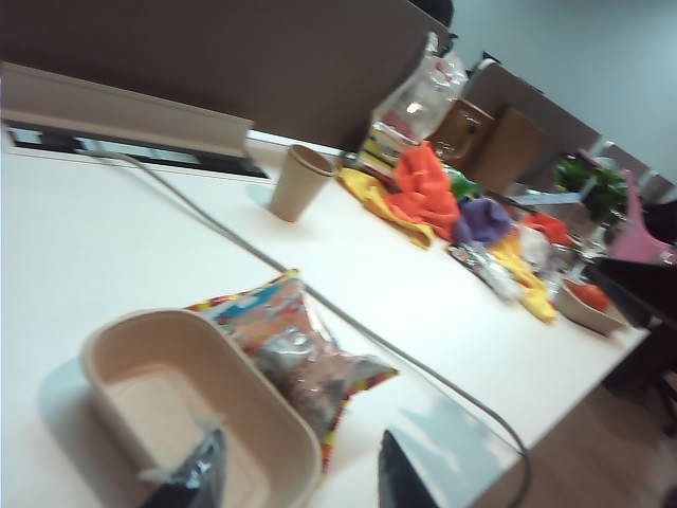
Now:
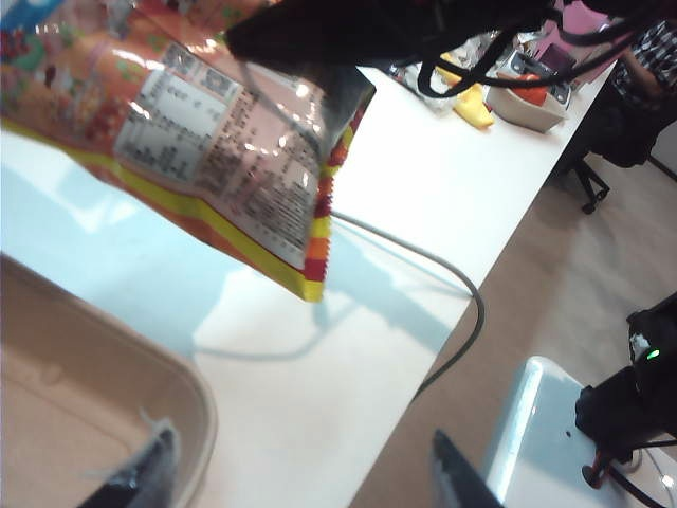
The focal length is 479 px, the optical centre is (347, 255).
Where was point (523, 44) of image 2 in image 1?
[590, 259]
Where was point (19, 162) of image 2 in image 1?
[216, 283]
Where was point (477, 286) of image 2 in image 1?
[526, 446]
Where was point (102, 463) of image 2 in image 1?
[240, 483]
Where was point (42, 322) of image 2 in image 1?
[227, 379]
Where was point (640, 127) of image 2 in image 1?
out of view
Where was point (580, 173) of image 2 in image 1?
[661, 392]
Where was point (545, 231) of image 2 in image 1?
[620, 446]
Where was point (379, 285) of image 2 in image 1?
[441, 423]
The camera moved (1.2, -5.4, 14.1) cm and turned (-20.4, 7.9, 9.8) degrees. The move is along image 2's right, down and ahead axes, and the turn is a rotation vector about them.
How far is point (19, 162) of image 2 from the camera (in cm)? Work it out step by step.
Match in image 1: (216, 283)
Lens distortion: small
Without the rotation = (216, 283) rotated by (20.4, -7.9, -9.8) degrees = (127, 136)
Shift in x = 127 - 19 = 108 px
Pixels from centre = 127 - 347 = -220 px
Depth = (focal length * move right - pixels from centre * move ahead) / shift = (479 * 1.2 - (-220) * 14.1) / 108 = (574.8 - (-3102)) / 108 = 3676.8 / 108 = 34.0 cm
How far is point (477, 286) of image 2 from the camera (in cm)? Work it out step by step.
Match in image 1: (526, 446)
Lens distortion: small
Without the rotation = (526, 446) rotated by (20.4, -7.9, -9.8) degrees = (458, 239)
Shift in y = 239 - 286 = -47 px
Pixels from centre = 239 - 255 = -16 px
Depth = (focal length * move down - pixels from centre * move ahead) / shift = (479 * (-5.4) - (-16) * 14.1) / (-47) = (-2586.6 - (-225.6)) / (-47) = -2361 / (-47) = 50.2 cm
